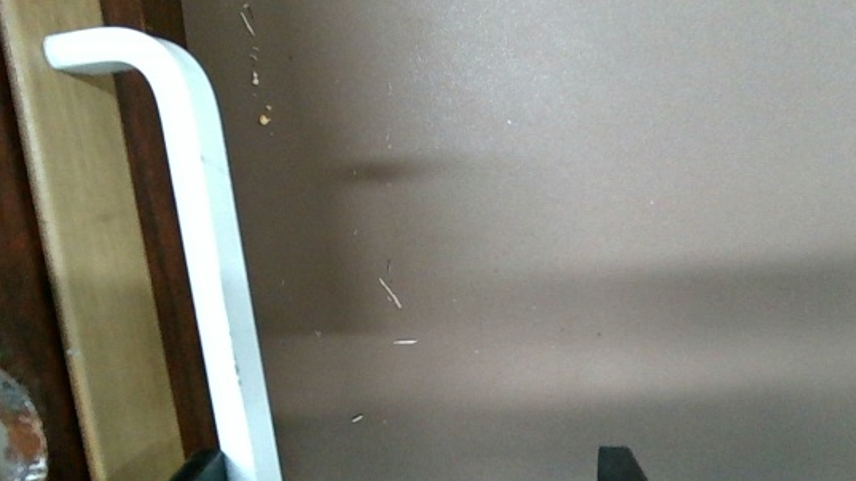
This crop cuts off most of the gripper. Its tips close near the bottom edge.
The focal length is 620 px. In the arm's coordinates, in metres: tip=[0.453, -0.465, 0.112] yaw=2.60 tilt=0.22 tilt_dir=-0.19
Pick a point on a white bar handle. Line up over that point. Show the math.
White bar handle: at (98, 50)
Spot straight below the gripper: (489, 320)
Offset right in the picture ≈ -0.065 m
Offset up in the picture ≈ 0.107 m
Picture right, in the arm's axes = (cos(yaw), sin(yaw)) = (cos(2.60), sin(2.60)) = (-0.857, 0.516)
Picture up, in the arm's axes = (-sin(yaw), cos(yaw)) = (-0.516, -0.857)
Move = offset right · picture right + offset up · picture up = -0.065 · (-0.857, 0.516) + 0.107 · (-0.516, -0.857) = (0.000, -0.125) m
Goal = tip + move = (0.453, -0.465) + (0.000, -0.125) = (0.453, -0.590) m
Distance to move = √(0.000² + (-0.125)²) = 0.125 m
Lined up before the move (within 0.02 m)? 0.125 ≥ 0.02, so no
